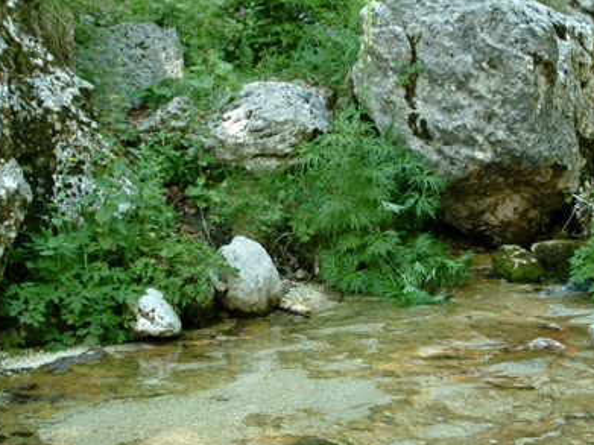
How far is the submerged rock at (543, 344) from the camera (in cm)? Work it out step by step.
Edges: (516, 346), (565, 348)
True size ≈ 29.0 cm
Size in pixels = √((565 − 516)² + (348 − 346)²) = 49 px
Focal length ≈ 760 px
Depth = focal length × true size / size in pixels = 760 × 29.0 / 49 = 449.8 cm
